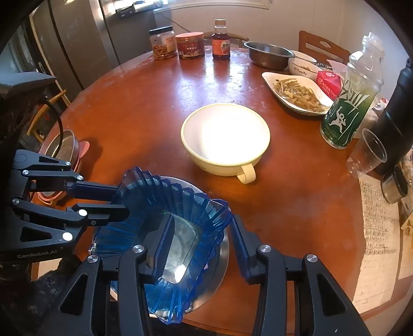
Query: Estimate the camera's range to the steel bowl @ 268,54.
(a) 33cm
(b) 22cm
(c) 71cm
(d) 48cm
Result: a
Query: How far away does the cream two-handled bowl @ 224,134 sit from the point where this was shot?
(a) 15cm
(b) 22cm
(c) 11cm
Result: b
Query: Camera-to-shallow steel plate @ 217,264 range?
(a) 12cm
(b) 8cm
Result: a
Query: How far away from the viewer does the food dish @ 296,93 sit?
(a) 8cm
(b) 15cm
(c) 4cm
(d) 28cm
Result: d
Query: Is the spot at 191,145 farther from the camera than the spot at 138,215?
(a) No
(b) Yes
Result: b
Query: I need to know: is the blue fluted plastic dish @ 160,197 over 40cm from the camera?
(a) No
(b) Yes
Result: a
